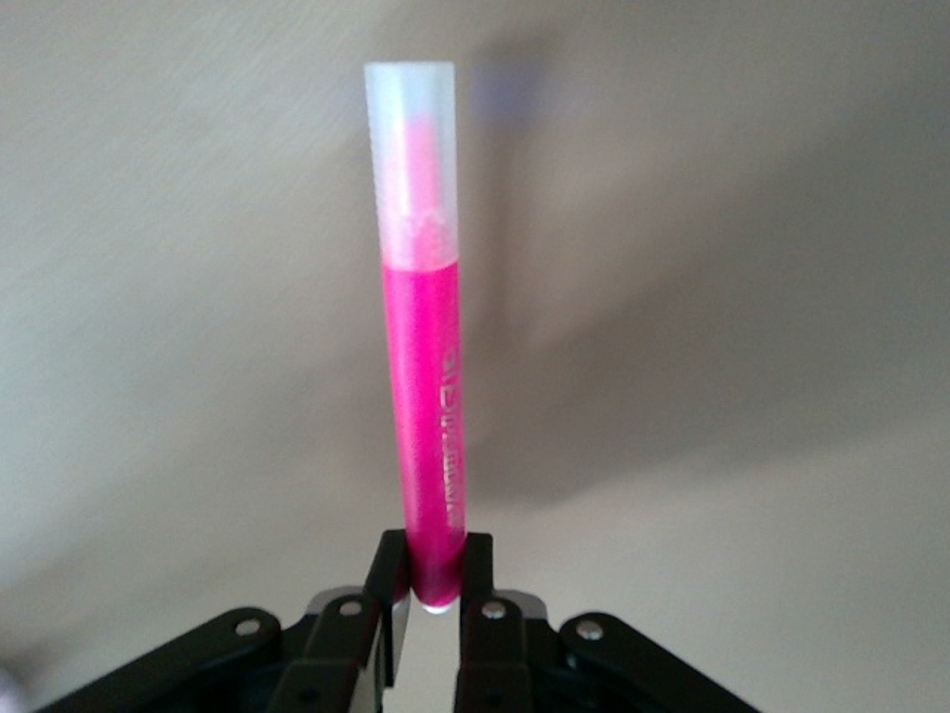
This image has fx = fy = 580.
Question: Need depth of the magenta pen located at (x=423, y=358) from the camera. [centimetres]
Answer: 11.5

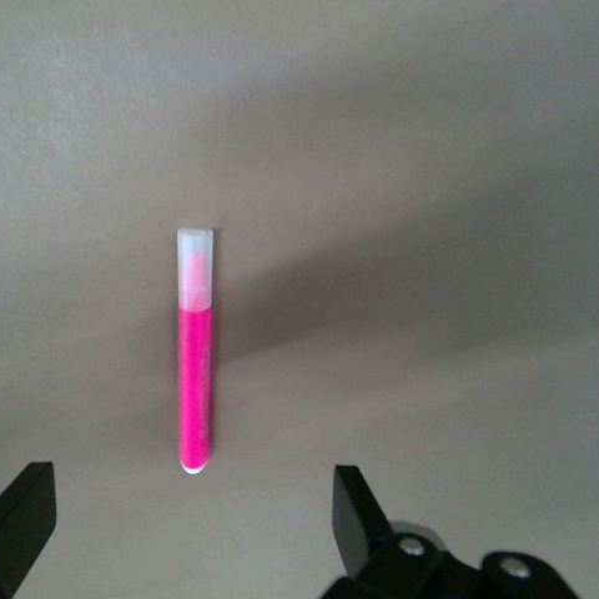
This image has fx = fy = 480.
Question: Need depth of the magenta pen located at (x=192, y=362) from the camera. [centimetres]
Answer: 23.8

